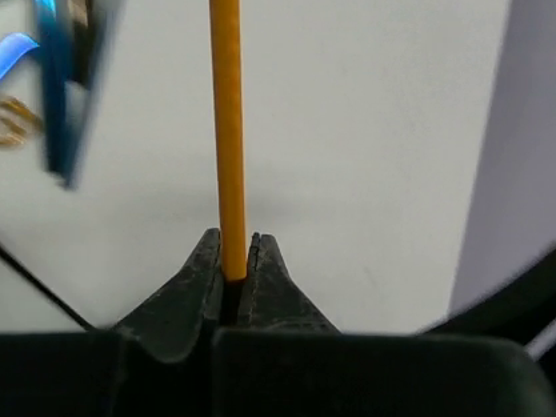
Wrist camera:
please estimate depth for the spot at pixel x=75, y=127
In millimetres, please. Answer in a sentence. The estimated depth of the spot at pixel x=75, y=127 from the camera is 288 millimetres.
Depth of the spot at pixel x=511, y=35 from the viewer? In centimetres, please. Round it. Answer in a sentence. The estimated depth of the spot at pixel x=511, y=35 from the camera is 71 centimetres.
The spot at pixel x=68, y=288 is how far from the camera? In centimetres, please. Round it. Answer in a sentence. In this image, the depth of the spot at pixel x=68, y=288 is roughly 31 centimetres.
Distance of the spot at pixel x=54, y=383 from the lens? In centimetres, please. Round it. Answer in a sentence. From the lens, the spot at pixel x=54, y=383 is about 3 centimetres away.
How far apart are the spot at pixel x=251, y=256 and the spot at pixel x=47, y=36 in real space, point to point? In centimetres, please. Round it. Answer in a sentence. The direct distance between the spot at pixel x=251, y=256 and the spot at pixel x=47, y=36 works out to 21 centimetres.
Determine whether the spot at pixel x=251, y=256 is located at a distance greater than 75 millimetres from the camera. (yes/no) Yes.
